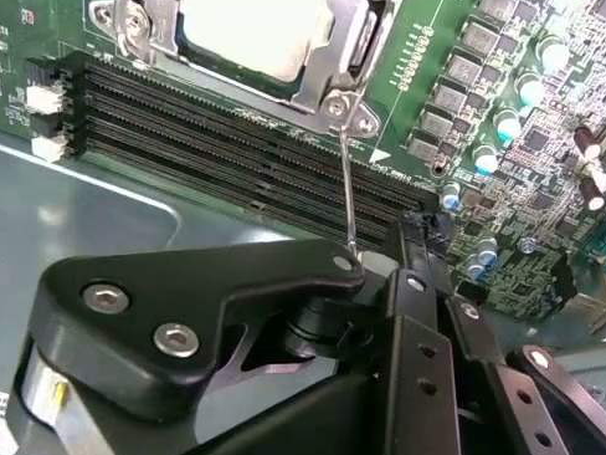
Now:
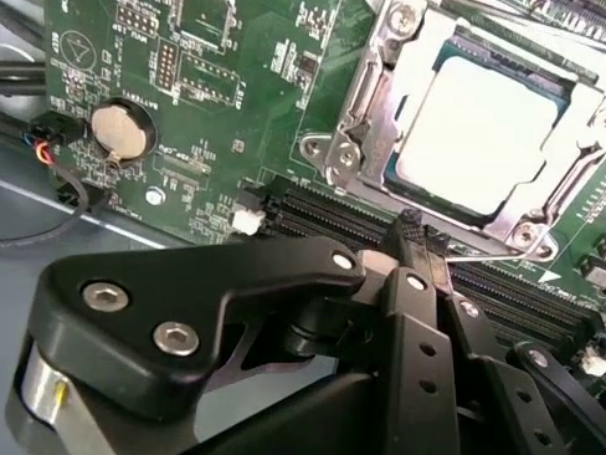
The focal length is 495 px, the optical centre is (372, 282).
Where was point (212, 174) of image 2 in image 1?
[11, 52]
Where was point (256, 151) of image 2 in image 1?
[48, 22]
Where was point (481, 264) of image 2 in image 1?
[307, 144]
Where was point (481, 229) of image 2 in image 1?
[289, 101]
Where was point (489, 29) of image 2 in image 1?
out of view
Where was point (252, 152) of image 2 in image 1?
[44, 23]
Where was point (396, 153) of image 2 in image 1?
[181, 13]
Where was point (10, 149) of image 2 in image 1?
out of view
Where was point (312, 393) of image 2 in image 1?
on the gripper
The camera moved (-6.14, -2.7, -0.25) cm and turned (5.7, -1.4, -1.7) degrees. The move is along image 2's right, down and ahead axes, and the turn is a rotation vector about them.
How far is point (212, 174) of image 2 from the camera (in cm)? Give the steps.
Same point in image 1: (11, 52)
Lens distortion: too large to triangulate
Depth by eye ≈ 18.6 cm
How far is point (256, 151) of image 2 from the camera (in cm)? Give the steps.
Same point in image 1: (48, 22)
Lens distortion: too large to triangulate
Depth by eye ≈ 17.8 cm
